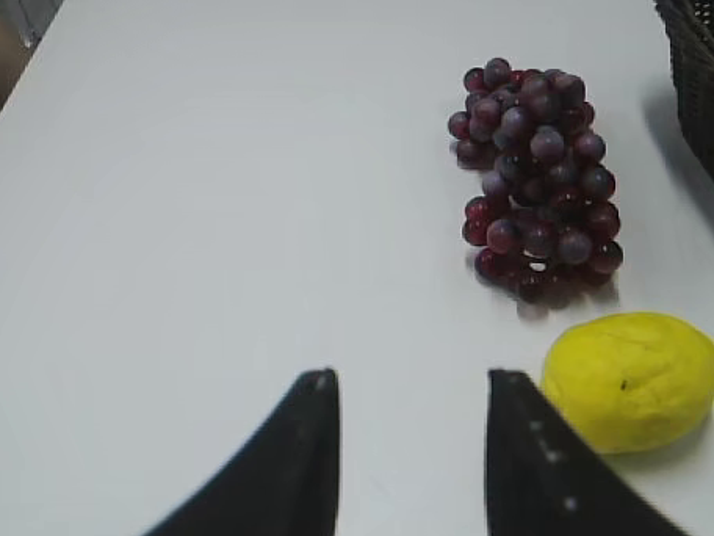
For the point at (378, 459) and the point at (149, 30), whose distance to the camera is larger? Reply in plain English.
The more distant is the point at (149, 30).
how far away is the point at (107, 181) from the camera in this shot
Reply in plain English.
Roughly 50.1cm from the viewpoint.
What is the depth value of the point at (356, 52)? Reply in plain English.
It's about 56.3cm away.
How far from the camera would you say the point at (495, 5) is? Reply in plain English.
Roughly 58.8cm.
What's the distance from my viewpoint to the point at (356, 392)? Reply in plain English.
The camera is 38.4cm from the point at (356, 392).
How far away from the viewer does the point at (400, 527) sit? Reply in plain English.
The point at (400, 527) sits about 34.2cm away.
